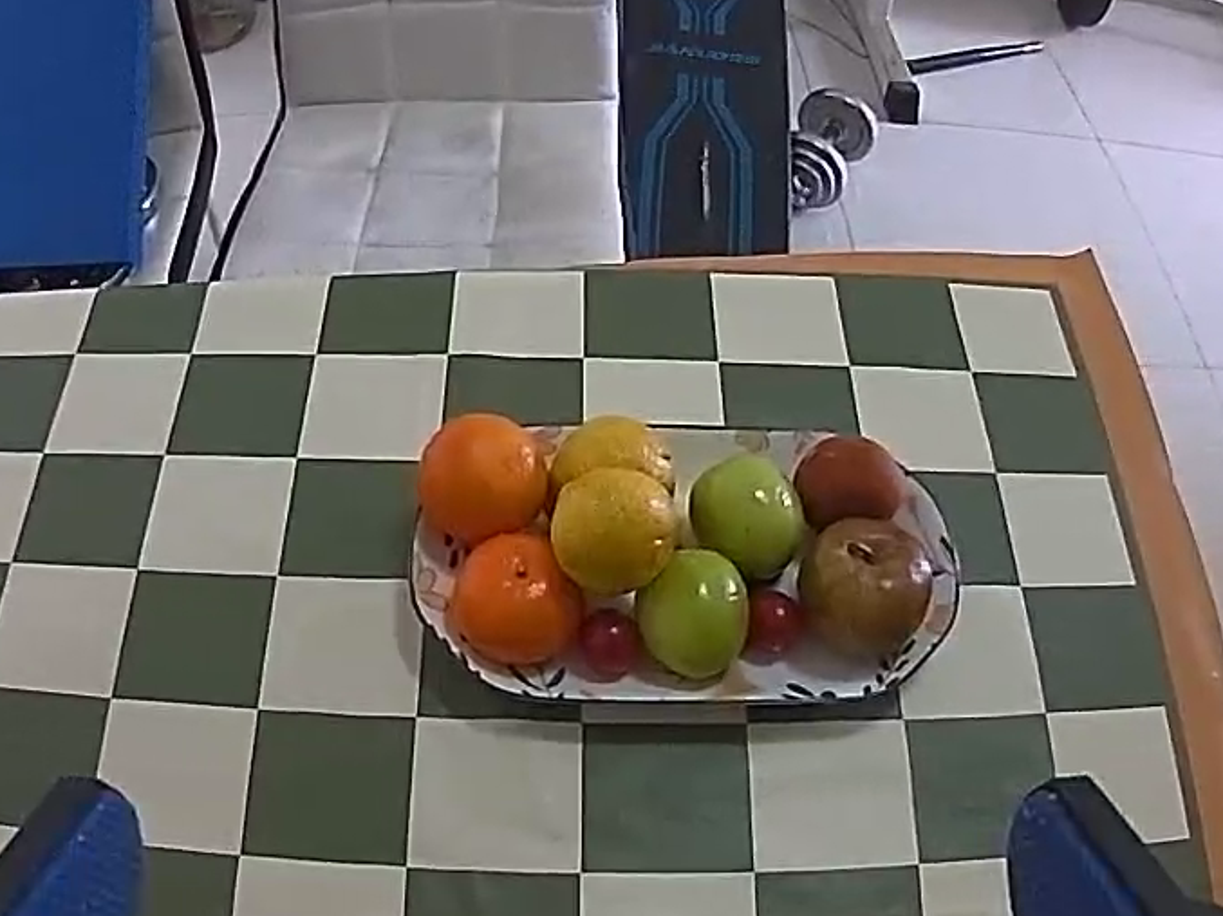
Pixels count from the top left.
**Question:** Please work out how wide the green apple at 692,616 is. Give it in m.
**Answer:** About 0.054 m

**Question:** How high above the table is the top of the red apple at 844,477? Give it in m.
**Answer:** About 0.057 m

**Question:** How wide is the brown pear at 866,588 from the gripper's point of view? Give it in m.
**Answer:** About 0.062 m

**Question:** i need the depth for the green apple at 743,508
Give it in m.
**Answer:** About 0.519 m

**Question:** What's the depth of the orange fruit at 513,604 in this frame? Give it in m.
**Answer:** About 0.489 m

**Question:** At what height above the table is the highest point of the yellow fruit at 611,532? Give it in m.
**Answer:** About 0.091 m

